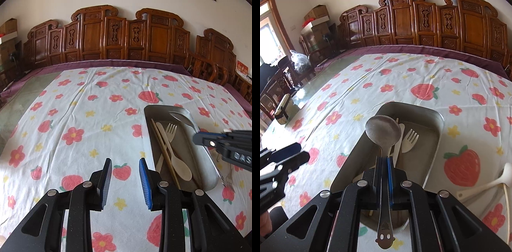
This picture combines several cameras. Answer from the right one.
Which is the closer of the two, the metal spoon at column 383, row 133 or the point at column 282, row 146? The metal spoon at column 383, row 133, by the look of it.
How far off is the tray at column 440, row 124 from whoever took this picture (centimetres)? I'd say 19.7 centimetres.
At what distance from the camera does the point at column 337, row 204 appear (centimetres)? The depth is 6.3 centimetres.
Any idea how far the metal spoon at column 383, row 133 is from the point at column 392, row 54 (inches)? My estimate is 23.1 inches.
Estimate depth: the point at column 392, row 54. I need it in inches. It's roughly 22.3 inches from the lens.
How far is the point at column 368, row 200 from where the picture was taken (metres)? 0.065 metres from the camera.
